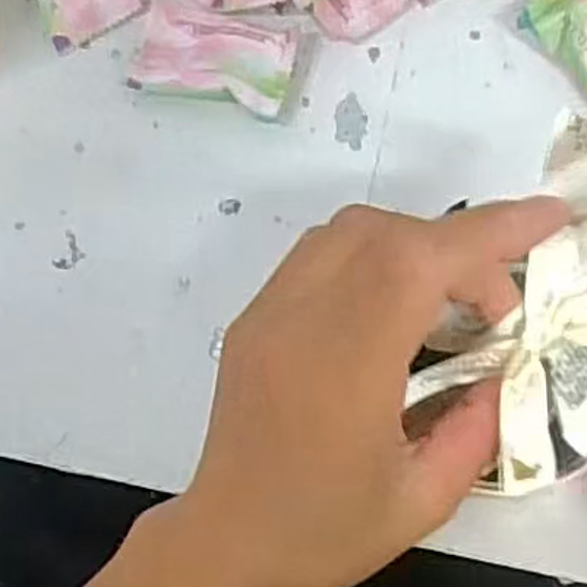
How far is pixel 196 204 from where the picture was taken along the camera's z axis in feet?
1.132

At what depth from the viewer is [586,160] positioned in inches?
9.26

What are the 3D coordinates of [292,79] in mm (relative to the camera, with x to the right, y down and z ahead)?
(-1, -79, 347)

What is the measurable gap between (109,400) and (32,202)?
85 mm

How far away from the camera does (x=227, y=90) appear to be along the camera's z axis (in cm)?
34.3

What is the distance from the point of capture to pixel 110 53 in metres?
0.364

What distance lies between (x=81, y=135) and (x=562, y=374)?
0.681ft

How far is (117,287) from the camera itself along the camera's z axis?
1.115ft

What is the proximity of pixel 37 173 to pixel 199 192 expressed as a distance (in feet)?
0.219

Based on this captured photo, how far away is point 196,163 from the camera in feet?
1.143

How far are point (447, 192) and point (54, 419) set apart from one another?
0.555 feet

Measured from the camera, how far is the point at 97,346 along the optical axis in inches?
13.14

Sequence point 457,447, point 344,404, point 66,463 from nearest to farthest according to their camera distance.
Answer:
point 344,404
point 457,447
point 66,463

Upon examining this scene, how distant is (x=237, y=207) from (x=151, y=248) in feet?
0.120

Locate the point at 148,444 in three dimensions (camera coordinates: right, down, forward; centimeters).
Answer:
(-5.4, 5.6, 32.5)

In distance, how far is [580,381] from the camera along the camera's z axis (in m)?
0.256

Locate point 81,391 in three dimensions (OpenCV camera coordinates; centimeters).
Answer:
(-8.0, 3.7, 33.0)

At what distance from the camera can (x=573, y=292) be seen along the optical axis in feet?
0.810

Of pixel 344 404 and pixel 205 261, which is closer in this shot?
pixel 344 404

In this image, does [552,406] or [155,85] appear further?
[155,85]

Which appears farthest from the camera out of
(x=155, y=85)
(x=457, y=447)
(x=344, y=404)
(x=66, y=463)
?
(x=155, y=85)

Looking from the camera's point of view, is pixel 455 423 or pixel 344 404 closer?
pixel 344 404

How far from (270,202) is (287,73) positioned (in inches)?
1.90
